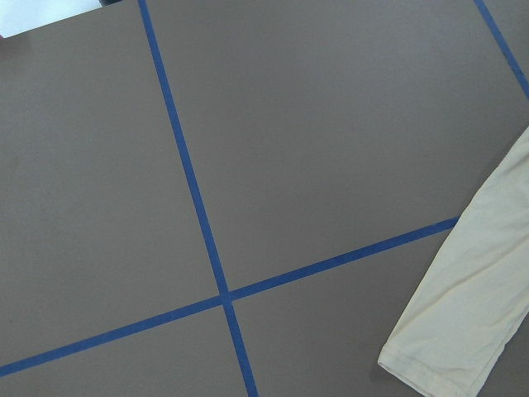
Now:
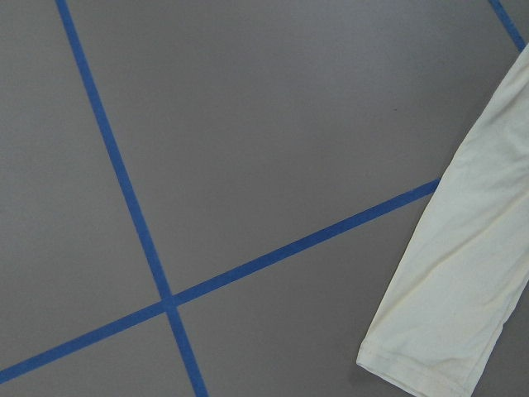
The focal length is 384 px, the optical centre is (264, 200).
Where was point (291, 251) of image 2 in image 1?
[329, 265]
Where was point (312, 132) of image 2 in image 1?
[353, 168]
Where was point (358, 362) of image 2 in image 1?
[379, 362]
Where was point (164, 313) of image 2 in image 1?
[221, 306]
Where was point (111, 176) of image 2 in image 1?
[187, 190]
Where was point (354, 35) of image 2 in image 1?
[394, 90]
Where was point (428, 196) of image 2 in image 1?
[448, 230]
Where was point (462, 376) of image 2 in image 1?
[466, 384]
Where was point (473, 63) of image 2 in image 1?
[495, 121]
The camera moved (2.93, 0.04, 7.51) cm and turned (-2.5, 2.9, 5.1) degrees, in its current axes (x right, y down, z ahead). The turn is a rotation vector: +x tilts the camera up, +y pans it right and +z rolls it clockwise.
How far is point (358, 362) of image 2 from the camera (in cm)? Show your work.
In image 1: (379, 362)
Lens distortion: small
With the camera's turn undone = (379, 362) rotated by (2.5, -2.9, -5.1) degrees = (369, 331)
Shift in y = 331 − 362 = -31 px
Pixels from centre = 331 − 200 = 131 px
Depth = (focal length × move down − pixels from centre × move ahead) ÷ shift = (384 × 0.04 − 131 × 7.51) ÷ (-31) = (15.36 − 983.81) ÷ (-31) = -968.45 ÷ (-31) = 31.2 cm
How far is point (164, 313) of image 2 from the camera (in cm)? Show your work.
In image 1: (221, 306)
Lens distortion: small
With the camera's turn undone = (221, 306) rotated by (2.5, -2.9, -5.1) degrees = (211, 293)
Shift in x = 211 − 164 = 47 px
Pixels from centre = 211 − 264 = -53 px
Depth = (focal length × move right − pixels from centre × move ahead) ÷ shift = (384 × 2.93 − (-53) × 7.51) ÷ 47 = (1125.12 − (-398.03)) ÷ 47 = 1523.15 ÷ 47 = 32.4 cm
